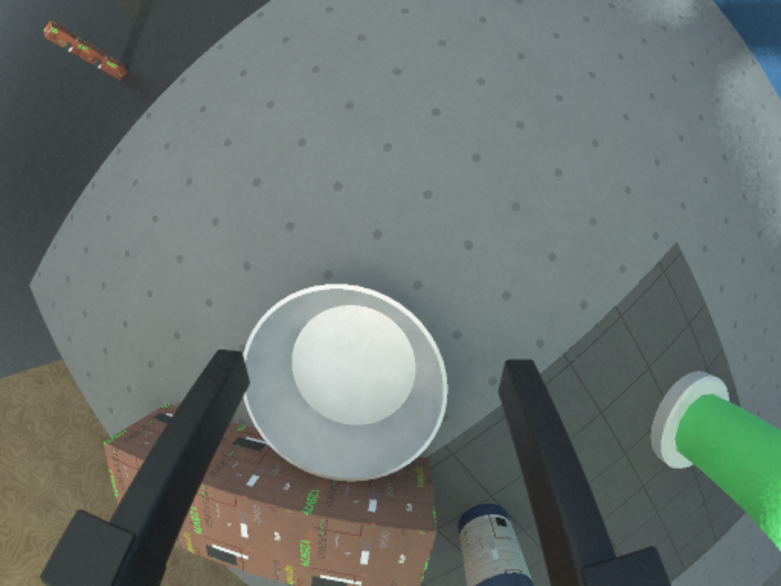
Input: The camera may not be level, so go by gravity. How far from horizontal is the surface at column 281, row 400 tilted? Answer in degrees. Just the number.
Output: 69
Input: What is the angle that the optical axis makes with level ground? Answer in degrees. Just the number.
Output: 84
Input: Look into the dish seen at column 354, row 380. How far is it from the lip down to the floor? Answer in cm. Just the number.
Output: 4.8
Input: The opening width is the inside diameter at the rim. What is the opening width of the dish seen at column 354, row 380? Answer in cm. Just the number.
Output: 11.7
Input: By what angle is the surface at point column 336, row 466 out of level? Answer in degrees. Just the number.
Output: 81
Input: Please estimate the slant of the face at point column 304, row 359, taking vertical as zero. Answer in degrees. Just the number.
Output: 90
